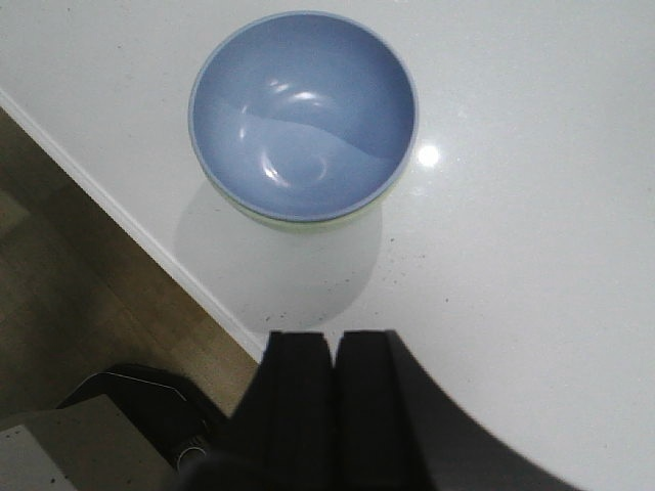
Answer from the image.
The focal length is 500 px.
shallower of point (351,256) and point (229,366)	point (351,256)
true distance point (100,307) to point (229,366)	30.5 cm
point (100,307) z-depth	106.9 cm
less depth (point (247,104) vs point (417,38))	point (247,104)
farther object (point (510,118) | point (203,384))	point (203,384)
